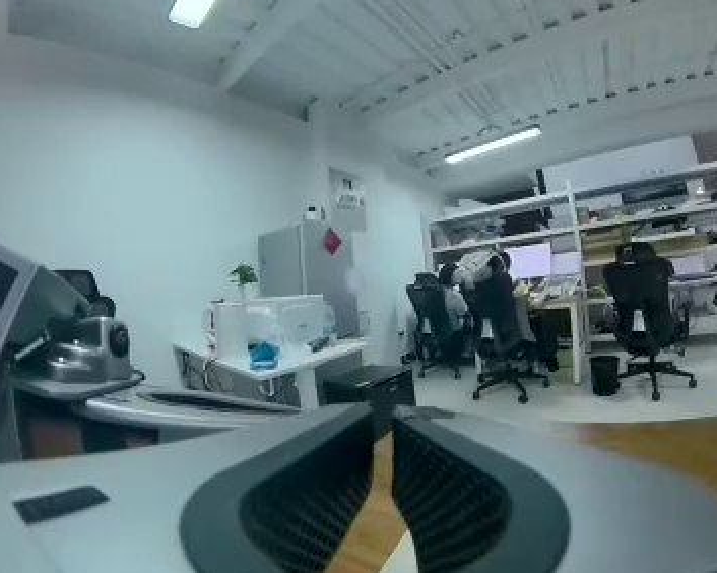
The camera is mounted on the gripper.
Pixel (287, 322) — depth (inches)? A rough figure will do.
Looks like 55 inches.
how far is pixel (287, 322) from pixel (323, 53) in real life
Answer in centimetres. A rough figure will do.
~213 centimetres
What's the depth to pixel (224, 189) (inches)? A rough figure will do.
Its depth is about 85 inches.
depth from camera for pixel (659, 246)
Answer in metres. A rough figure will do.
Depth: 2.21 metres.
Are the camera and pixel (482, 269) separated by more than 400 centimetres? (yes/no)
no
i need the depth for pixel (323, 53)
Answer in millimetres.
Looks like 2055 millimetres.
